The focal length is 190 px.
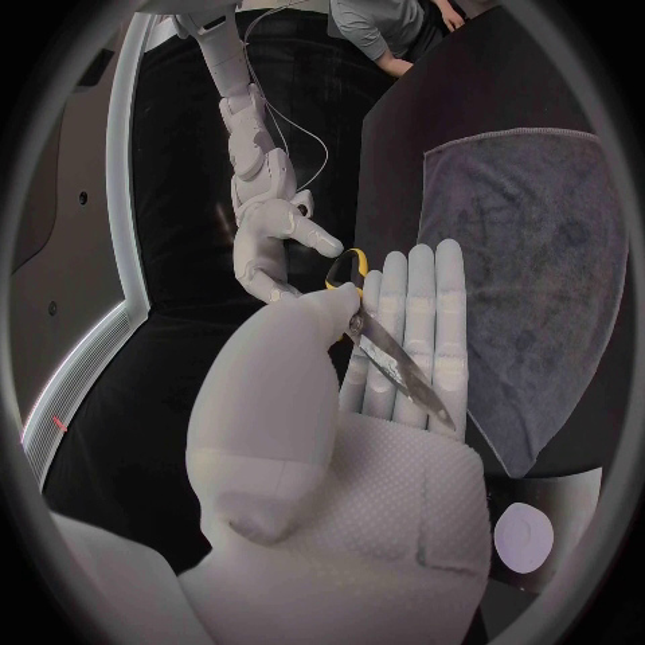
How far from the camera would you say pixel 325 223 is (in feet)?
3.487

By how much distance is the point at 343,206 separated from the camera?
40.61 inches

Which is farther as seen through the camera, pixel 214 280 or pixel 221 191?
pixel 214 280

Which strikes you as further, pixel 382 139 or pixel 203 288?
pixel 203 288

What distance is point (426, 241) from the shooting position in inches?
10.90

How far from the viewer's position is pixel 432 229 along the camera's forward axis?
26.0 centimetres

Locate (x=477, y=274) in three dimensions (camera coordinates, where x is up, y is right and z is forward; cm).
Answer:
(5.0, 19.5, 18.0)

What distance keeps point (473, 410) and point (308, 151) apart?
3.745 feet

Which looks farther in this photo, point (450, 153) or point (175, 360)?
point (175, 360)

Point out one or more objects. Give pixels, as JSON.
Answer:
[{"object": "yellow handle", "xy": [344, 265]}, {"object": "blades", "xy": [397, 363]}]

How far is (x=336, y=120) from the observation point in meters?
0.794

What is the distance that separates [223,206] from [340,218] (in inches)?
30.14

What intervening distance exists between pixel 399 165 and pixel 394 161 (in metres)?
0.032

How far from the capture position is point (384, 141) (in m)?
0.379

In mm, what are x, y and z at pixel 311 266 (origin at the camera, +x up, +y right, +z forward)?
(315, -96, 1228)

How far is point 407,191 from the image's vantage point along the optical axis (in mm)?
317

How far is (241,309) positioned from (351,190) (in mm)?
1059

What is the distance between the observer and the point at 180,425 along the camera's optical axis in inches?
23.74
